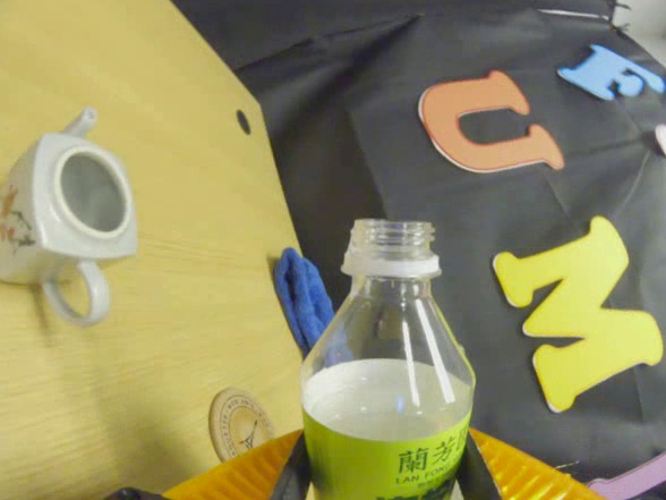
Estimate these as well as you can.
Question: whether the spot at pixel 604,393 is farther from the viewer than the spot at pixel 350,143
Reply YES or NO.
Answer: NO

Question: Which lies at a shorter distance from the camera: the spot at pixel 228,62 or the spot at pixel 575,270?
Answer: the spot at pixel 575,270

Question: Ranking the spot at pixel 650,244 and the spot at pixel 429,84 by distance from the camera, which comes out farther?
Answer: the spot at pixel 429,84

Question: depth of the spot at pixel 519,264
[cm]
Answer: 64.2 centimeters

Question: Give me the direct distance from the spot at pixel 604,393 to the spot at pixel 519,264. [cm]
Answer: 35.1 centimeters

Question: Taking depth into account, what's the distance between the spot at pixel 429,84 and the spot at pixel 650,244? [cm]
Answer: 71.2 centimeters

